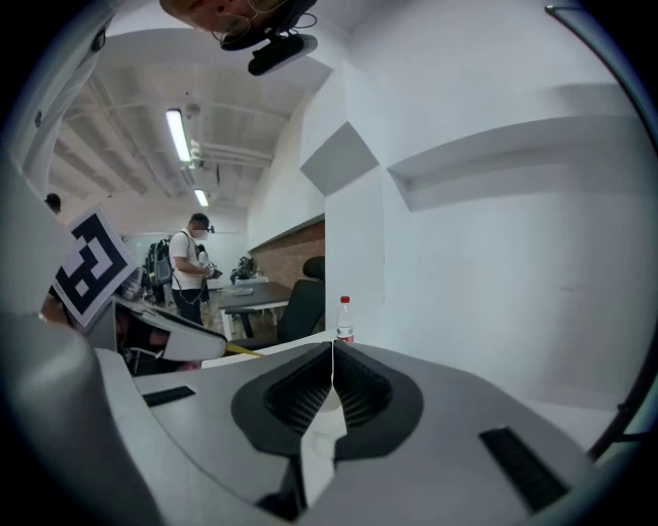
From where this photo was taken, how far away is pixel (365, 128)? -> 18.1 in
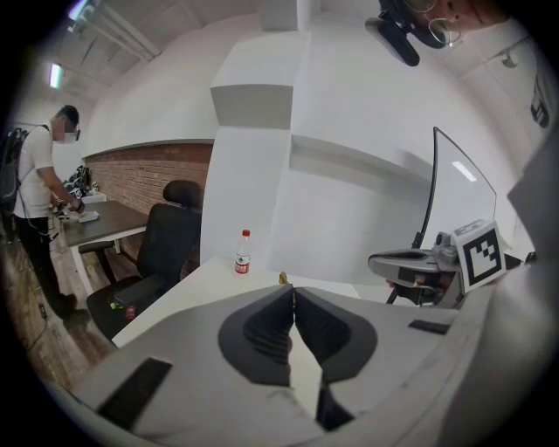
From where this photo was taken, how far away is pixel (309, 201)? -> 29.8 in
